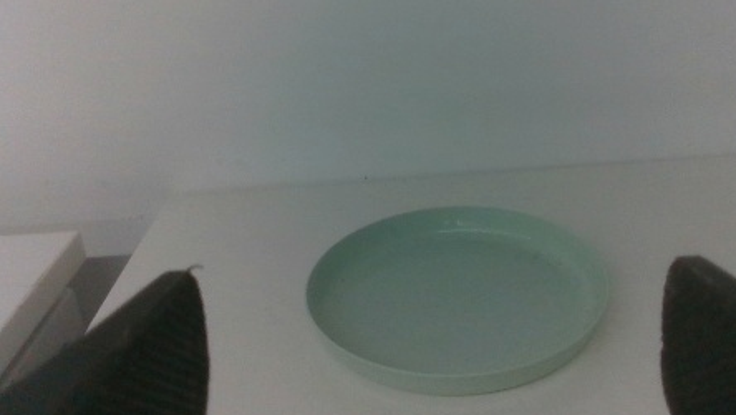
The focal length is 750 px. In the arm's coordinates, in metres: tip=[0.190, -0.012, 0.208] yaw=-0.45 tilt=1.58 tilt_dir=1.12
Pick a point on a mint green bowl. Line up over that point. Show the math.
Mint green bowl: pixel (461, 291)
Where the gripper would land: below the picture
Error right in the picture ≈ 0.019 m
Error up in the picture ≈ 0.305 m
Picture right, in the arm's axes = (cos(yaw), sin(yaw)) = (cos(-0.45), sin(-0.45)) = (0.900, -0.435)
Picture up, in the arm's axes = (-sin(yaw), cos(yaw)) = (0.435, 0.900)
Move = error right × picture right + error up × picture up = 0.019 × (0.900, -0.435) + 0.305 × (0.435, 0.900) = (0.150, 0.266) m
New position = tip + move = (0.190, -0.012) + (0.150, 0.266) = (0.340, 0.254) m
Distance to move = √(0.150² + 0.266²) = 0.305 m
Lined up before moving (within 0.02 m)? 0.305 ≥ 0.02, so no
